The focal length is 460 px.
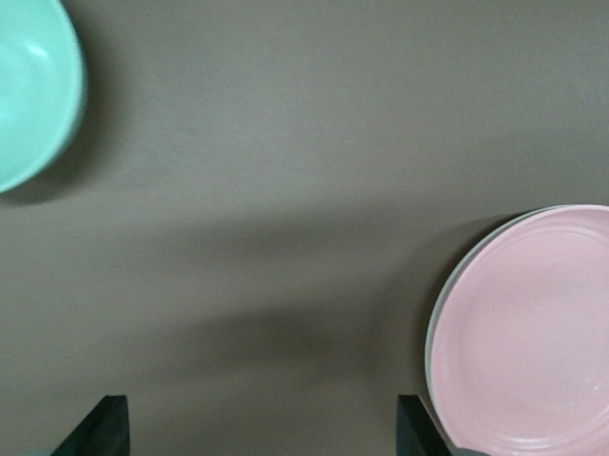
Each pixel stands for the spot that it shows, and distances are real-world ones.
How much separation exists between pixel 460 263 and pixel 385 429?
0.132m

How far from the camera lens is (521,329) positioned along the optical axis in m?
0.323

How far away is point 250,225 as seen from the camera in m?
0.300

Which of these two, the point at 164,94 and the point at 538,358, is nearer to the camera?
the point at 164,94

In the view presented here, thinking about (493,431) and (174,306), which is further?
(493,431)

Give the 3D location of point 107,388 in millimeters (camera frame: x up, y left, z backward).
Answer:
(-108, 133, -300)

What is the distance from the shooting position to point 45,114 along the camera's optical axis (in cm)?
25.9

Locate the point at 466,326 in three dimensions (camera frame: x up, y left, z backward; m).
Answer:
(-0.068, -0.111, -0.313)

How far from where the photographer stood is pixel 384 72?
300 millimetres

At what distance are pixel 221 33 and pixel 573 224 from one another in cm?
26.4

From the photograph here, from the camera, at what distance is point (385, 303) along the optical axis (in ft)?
1.037

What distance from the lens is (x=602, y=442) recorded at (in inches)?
13.22

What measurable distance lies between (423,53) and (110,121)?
20.6 cm

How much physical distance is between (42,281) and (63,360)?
0.179 feet

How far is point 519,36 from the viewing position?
0.307 meters

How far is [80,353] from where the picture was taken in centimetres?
29.5

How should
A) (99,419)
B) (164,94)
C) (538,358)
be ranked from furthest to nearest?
(538,358) > (164,94) > (99,419)

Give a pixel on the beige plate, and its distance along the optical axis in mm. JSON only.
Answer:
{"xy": [442, 306], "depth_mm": 298}
